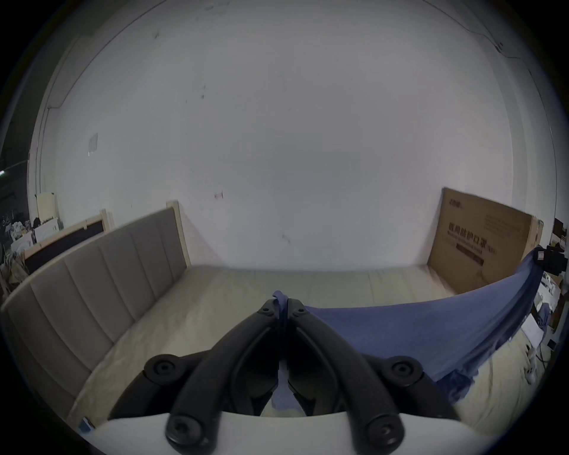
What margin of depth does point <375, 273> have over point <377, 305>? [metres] 0.23 m
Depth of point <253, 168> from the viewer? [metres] 0.74 m
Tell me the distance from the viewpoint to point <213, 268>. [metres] 0.87 m
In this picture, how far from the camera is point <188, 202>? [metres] 0.81 m
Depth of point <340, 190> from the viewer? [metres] 0.74 m
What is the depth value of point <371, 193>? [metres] 0.73 m
